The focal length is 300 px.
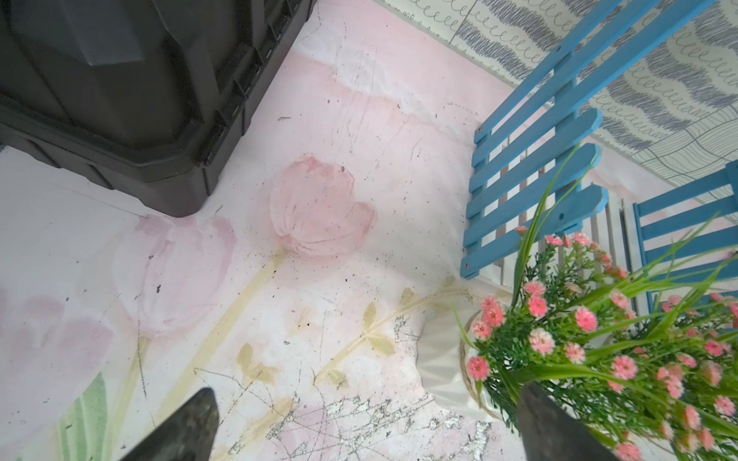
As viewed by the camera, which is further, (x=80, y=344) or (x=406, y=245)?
(x=406, y=245)

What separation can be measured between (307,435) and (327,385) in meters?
0.037

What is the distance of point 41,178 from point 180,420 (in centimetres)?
28.0

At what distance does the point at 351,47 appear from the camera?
0.407m

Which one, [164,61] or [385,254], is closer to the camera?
[164,61]

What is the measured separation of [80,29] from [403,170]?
0.966 feet

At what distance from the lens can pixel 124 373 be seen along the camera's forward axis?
0.721ft

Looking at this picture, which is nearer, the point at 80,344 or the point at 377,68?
the point at 80,344

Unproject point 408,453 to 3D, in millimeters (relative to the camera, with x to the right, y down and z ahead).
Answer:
(35, 182, 266)

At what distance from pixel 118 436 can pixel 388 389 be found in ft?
0.664

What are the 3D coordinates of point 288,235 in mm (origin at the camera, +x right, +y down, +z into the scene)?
(-77, 5, 295)

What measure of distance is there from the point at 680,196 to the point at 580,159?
34.3 cm

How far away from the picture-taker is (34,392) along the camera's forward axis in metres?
0.201

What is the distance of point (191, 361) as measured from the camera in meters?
0.236

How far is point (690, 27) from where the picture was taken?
0.412 meters

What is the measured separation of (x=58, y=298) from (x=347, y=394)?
23.0 centimetres

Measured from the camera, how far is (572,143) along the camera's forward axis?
0.815 ft

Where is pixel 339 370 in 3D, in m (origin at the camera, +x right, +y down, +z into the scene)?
(-0.026, 0.117, 0.271)

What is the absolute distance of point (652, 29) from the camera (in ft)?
0.697

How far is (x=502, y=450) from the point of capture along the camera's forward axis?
0.969 ft

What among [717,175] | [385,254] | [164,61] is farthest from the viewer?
[717,175]

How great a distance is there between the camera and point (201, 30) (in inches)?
5.91

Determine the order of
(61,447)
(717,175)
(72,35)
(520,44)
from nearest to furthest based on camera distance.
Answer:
1. (72,35)
2. (61,447)
3. (717,175)
4. (520,44)
